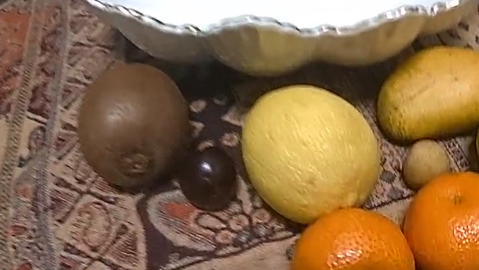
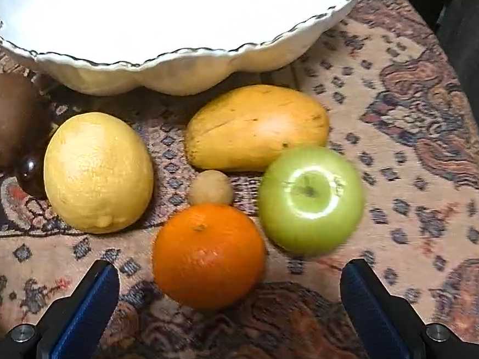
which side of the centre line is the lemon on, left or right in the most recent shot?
left

